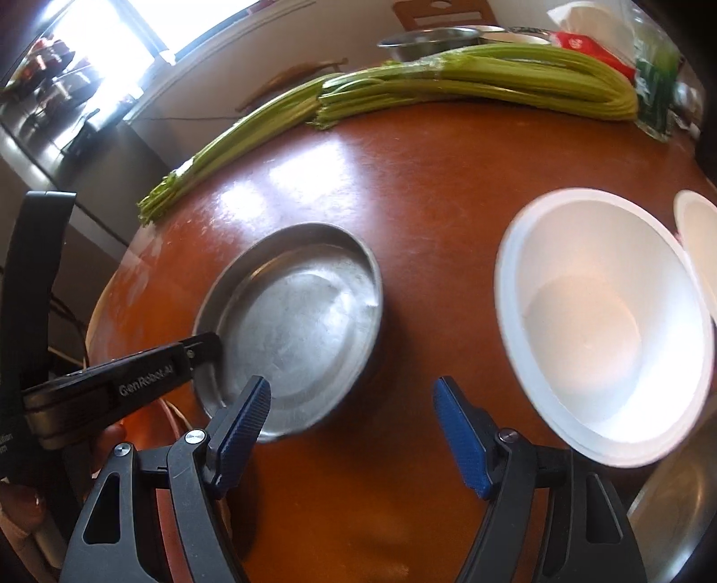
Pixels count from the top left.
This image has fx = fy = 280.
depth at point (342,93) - 25.7cm
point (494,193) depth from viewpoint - 16.1cm
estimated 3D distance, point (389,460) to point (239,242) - 21.6cm
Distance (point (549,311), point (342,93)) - 31.3cm
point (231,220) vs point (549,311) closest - Point (549,311)
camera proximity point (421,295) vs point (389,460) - Point (389,460)
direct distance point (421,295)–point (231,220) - 21.9cm
